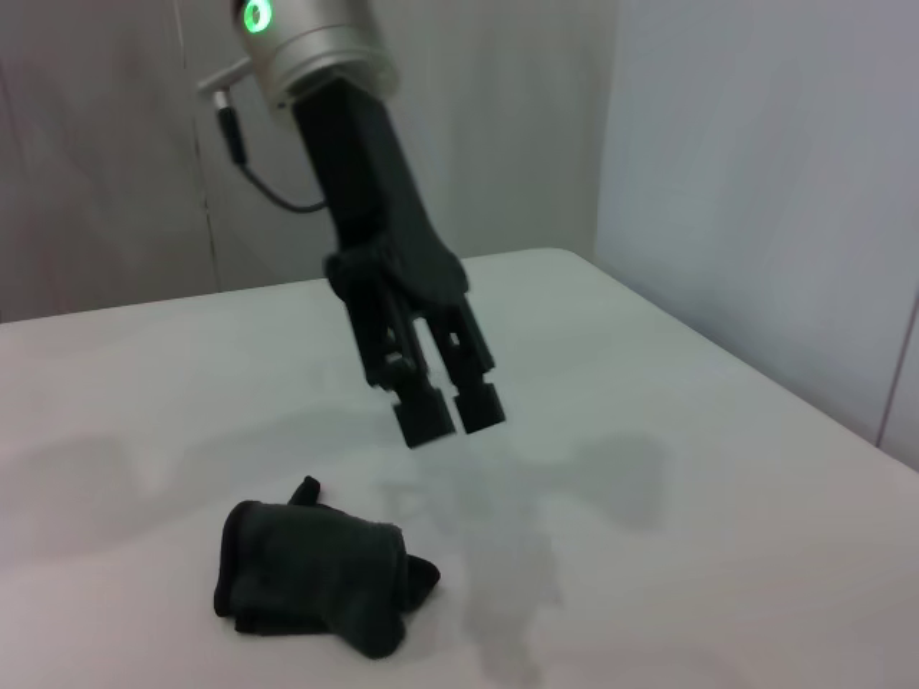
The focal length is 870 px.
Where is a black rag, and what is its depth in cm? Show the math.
Pixel: (308, 567)
Endpoints: (226, 525), (404, 630)
Span in the image = √((404 - 226)² + (630 - 525)²) = 207 px
Actual span ≈ 10.6 cm
Depth = focal length × actual span / span in the image = 870 × 10.6 / 207 = 44.6 cm
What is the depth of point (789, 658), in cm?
40.7
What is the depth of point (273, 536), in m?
0.43
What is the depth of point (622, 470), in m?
0.54
